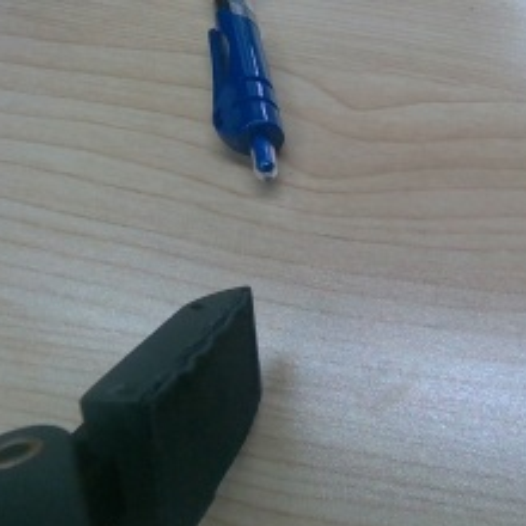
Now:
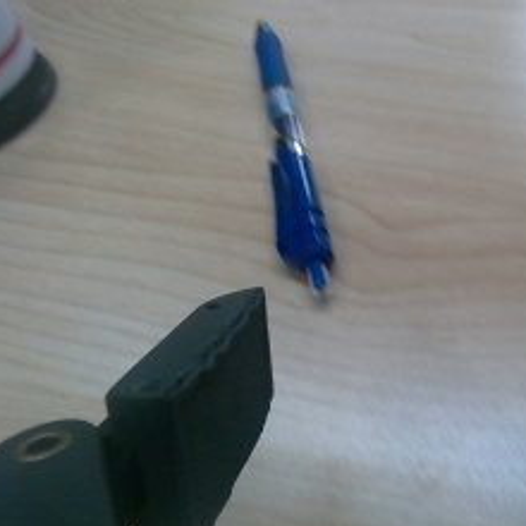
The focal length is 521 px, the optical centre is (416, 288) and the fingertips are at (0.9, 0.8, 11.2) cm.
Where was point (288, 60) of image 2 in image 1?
out of view
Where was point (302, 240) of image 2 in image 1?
[245, 113]
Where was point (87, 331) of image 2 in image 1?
out of view
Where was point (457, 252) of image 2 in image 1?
[431, 134]
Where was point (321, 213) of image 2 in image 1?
[270, 86]
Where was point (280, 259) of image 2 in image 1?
[220, 140]
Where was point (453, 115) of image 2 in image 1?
out of view
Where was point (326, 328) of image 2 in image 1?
[273, 218]
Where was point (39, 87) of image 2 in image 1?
out of view
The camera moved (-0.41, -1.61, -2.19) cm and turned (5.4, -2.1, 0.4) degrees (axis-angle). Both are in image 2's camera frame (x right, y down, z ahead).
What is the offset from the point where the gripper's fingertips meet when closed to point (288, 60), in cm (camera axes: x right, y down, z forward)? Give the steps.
Same point in image 1: out of view, so can't triangulate
Depth by eye ≈ 22.2 cm
Right of the camera = (x − centre x) × depth / focal length = (288 − 416) × 22.2 / 521 = -5.5 cm
Down from the camera = (y − centre y) × depth / focal length = (60 − 288) × 22.2 / 521 = -9.7 cm
From the fingertips = (right, down, depth) − fingertips = (-5.5, -9.7, 22.2) − (0.9, 0.8, 11.2) = (-6.4, -10.5, 11.0) cm
Between the fingers? no
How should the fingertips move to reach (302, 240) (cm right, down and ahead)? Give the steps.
Same point in image 1: (245, 113)
Lens distortion: small
Corrected for the turn = (245, 113) rotated by (-5.4, 2.1, -0.4) degrees = (269, 169)
Disparity in y = 169 − 240 = -71 px
Pixels from centre = 169 − 288 = -119 px
Depth = (focal length × move down − pixels from centre × move ahead) / disparity = (521 × (-1.61) − (-119) × (-2.19)) / (-71) = (-838.81 − 260.61) / (-71) = -1099.42 / (-71) = 15.5 cm
Right of the camera = (x − centre x) × depth / focal length = (302 − 416) × 15.5 / 521 = -3.4 cm
Down from the camera = (y − centre y) × depth / focal length = (240 − 288) × 15.5 / 521 = -1.4 cm
From the fingertips = (right, down, depth) − fingertips = (-3.4, -1.4, 15.5) − (0.9, 0.8, 11.2) = (-4.3, -2.2, 4.3) cm
Between the fingers? no
